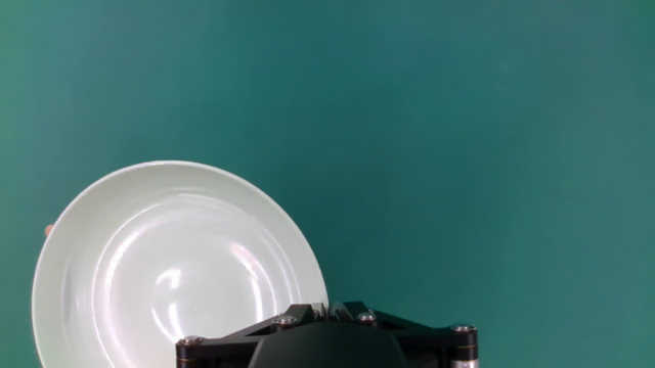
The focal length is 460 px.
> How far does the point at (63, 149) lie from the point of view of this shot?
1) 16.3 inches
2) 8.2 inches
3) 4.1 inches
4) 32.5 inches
1)
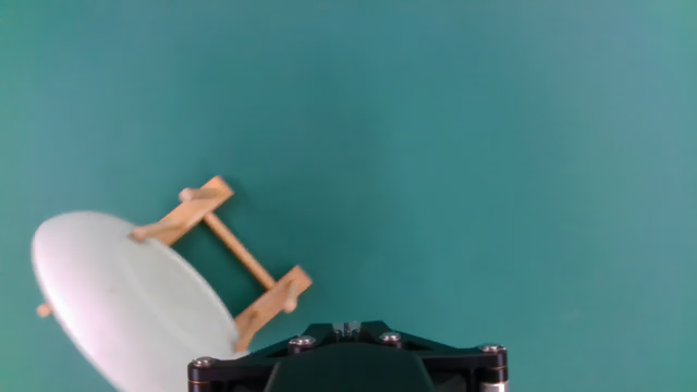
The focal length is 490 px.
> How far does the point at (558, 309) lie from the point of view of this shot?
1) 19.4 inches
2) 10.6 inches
1)
